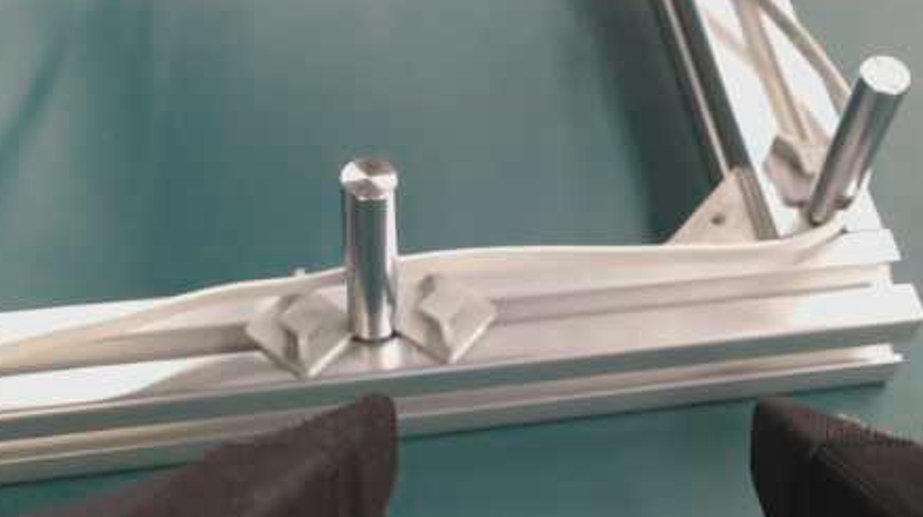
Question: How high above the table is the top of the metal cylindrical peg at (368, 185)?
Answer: 8.1 cm

